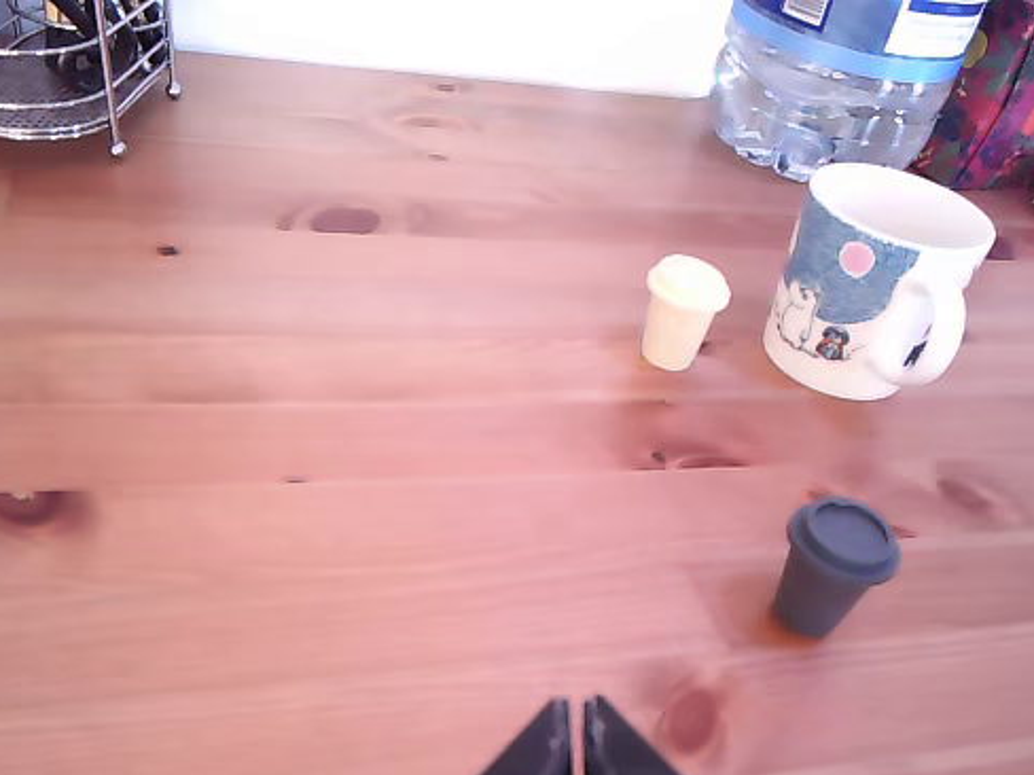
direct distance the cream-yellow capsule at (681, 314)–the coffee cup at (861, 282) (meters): 0.077
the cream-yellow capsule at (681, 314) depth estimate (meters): 0.409
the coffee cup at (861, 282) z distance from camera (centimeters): 40.8
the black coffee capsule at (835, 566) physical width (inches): 1.2
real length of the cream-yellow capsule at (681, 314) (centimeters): 4.6
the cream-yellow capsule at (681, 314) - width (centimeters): 3.0
